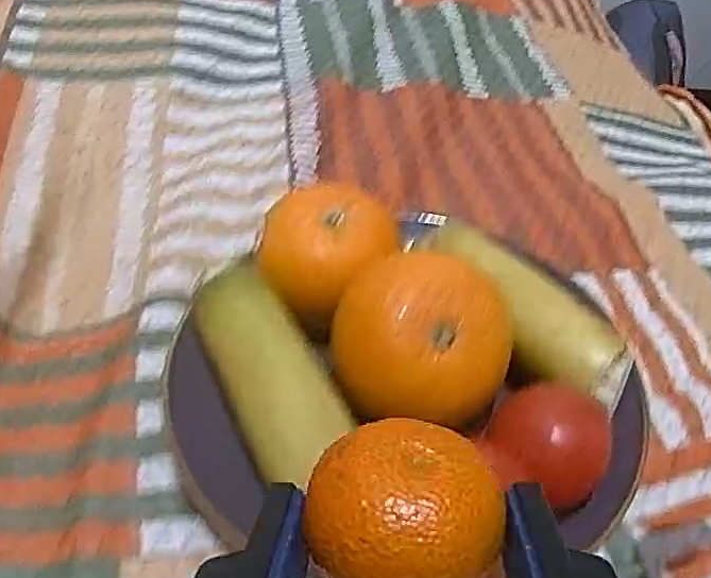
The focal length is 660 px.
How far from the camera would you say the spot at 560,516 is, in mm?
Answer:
Looks like 217 millimeters.
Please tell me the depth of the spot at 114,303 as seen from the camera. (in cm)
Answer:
Looks like 29.6 centimeters.
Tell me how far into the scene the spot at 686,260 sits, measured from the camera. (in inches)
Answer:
Roughly 13.3 inches from the viewpoint.
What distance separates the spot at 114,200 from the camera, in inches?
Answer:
13.7 inches, roughly.
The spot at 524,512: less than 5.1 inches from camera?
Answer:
yes
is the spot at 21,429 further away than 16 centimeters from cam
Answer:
yes
